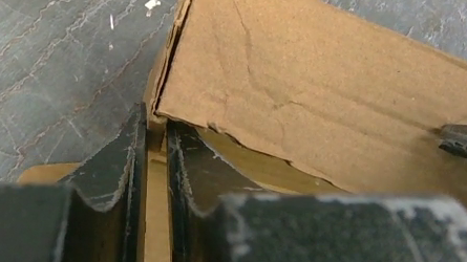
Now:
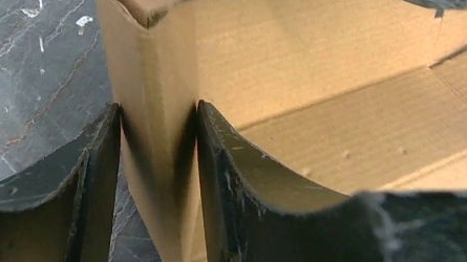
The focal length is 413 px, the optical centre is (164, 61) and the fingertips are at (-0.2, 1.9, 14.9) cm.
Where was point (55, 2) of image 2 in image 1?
out of view
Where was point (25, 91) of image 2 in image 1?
[94, 64]
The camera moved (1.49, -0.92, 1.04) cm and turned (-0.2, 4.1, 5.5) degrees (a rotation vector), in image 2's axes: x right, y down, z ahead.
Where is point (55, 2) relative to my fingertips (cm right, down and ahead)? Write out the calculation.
Match in image 1: out of view, so can't triangulate
Depth by eye ~ 20.0 cm
Right of the camera = (x - centre x) * depth / focal length = (55 - 164) * 20.0 / 413 = -5.3 cm
Down from the camera = (y - centre y) * depth / focal length = (2 - 61) * 20.0 / 413 = -2.9 cm
Offset = (right, down, depth) - fingertips = (-5.3, -2.9, 20.0) - (-0.2, 1.9, 14.9) = (-5.1, -4.8, 5.1) cm
Would the fingertips close on that exact spot? no
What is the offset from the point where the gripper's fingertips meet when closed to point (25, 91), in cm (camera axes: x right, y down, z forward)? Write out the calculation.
Match in image 1: (94, 64)
Lens distortion: small
Corrected for the turn = (94, 64) rotated by (0.2, -4.1, -5.5) degrees = (64, 71)
Parallax in x = 64 - 25 = 39 px
Pixels from centre = 64 - 164 = -100 px
Depth = (focal length * move right - pixels from centre * move ahead) / parallax = (413 * 1.49 - (-100) * 1.04) / 39 = (615.37 - (-104)) / 39 = 719.37 / 39 = 18.4 cm
Right of the camera = (x - centre x) * depth / focal length = (25 - 164) * 18.4 / 413 = -6.2 cm
Down from the camera = (y - centre y) * depth / focal length = (91 - 61) * 18.4 / 413 = 1.3 cm
Offset = (right, down, depth) - fingertips = (-6.2, 1.3, 18.4) - (-0.2, 1.9, 14.9) = (-6.0, -0.6, 3.5) cm
Would the fingertips close on that exact spot? no
